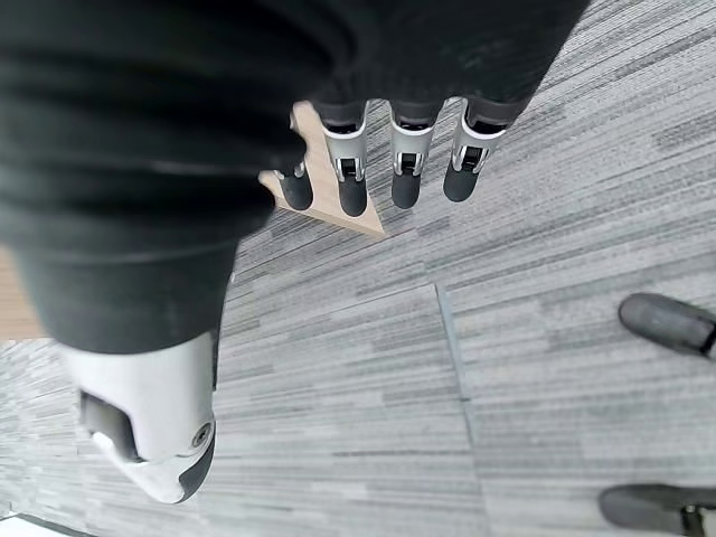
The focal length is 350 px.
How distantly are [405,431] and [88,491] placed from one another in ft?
5.42

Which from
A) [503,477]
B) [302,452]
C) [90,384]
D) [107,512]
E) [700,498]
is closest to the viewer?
[90,384]

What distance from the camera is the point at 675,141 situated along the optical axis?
0.50 meters

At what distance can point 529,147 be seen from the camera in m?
0.61

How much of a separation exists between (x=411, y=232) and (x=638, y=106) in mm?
394

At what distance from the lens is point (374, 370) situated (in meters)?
0.77

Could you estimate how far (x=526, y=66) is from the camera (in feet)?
0.24

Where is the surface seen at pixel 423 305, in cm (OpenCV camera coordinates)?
(16.6, 4.0, 70.8)

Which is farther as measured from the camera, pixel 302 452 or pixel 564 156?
pixel 302 452

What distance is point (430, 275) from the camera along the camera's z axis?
2.303ft

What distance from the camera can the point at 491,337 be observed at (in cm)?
63.4

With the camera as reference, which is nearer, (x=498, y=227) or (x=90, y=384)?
(x=90, y=384)

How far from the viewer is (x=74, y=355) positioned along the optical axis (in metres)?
0.06

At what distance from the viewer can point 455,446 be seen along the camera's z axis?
664mm

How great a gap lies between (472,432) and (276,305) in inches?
21.70

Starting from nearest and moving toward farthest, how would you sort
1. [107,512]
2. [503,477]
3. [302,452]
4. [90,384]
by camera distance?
1. [90,384]
2. [503,477]
3. [302,452]
4. [107,512]

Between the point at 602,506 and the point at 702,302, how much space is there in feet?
1.09

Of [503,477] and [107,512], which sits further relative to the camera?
[107,512]

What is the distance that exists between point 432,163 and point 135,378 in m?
0.72

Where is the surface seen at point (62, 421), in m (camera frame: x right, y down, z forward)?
(-1.403, 0.684, 1.794)

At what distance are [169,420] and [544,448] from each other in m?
0.67

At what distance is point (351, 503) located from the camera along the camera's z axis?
78.8 cm

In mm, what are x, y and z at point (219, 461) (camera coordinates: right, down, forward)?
(-359, 524, 1063)
